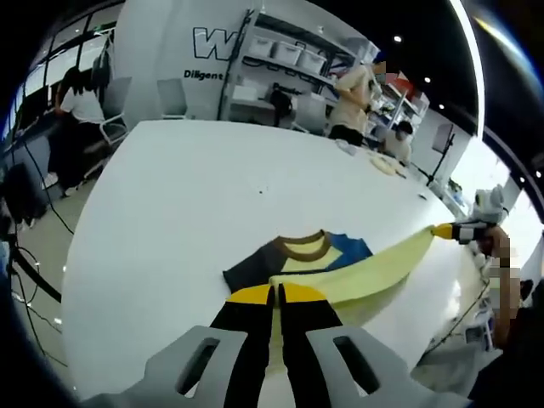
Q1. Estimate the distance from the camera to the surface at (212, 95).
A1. about 1.98 metres

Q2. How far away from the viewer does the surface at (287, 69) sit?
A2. about 2.02 metres

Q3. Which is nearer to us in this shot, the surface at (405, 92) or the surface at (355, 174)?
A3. the surface at (355, 174)

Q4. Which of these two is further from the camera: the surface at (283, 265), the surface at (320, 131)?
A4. the surface at (320, 131)

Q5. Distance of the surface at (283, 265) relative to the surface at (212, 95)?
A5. about 2.42 metres

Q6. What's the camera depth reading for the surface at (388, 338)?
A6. about 0.24 metres

